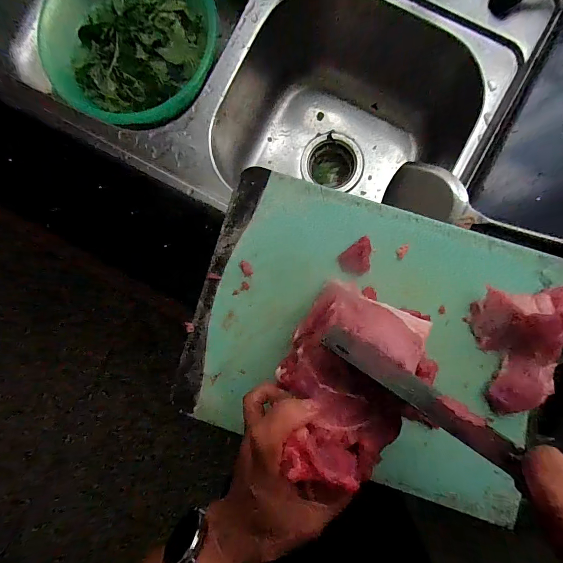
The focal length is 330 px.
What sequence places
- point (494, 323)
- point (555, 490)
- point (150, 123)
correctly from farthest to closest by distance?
point (150, 123)
point (494, 323)
point (555, 490)

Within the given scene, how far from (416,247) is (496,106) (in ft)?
0.706

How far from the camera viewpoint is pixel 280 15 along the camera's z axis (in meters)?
0.527

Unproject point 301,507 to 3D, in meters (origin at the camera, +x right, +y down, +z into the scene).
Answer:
(0.014, 0.162, 0.234)

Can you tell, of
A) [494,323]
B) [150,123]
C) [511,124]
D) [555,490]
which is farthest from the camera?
[150,123]

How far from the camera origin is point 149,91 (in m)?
0.575

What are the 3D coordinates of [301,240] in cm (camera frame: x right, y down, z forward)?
(2.3, -4.7, 38.5)

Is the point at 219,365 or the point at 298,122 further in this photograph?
the point at 298,122

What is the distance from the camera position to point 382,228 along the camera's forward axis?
374 mm

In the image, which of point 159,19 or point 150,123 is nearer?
point 150,123

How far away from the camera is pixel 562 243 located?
1.192 feet

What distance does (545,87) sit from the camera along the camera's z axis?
38.0cm

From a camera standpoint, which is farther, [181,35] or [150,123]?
[181,35]

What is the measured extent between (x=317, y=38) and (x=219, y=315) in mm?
486

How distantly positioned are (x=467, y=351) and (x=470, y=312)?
44 mm

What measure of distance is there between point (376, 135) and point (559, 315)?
409mm

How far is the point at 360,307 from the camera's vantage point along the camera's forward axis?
310 millimetres

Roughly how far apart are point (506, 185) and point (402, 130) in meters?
0.256

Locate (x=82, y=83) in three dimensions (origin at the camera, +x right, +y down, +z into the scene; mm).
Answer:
(-338, -336, 561)

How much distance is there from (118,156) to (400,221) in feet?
1.148

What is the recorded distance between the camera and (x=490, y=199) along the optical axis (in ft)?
1.247

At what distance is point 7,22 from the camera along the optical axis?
558mm

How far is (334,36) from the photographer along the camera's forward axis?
0.545 m
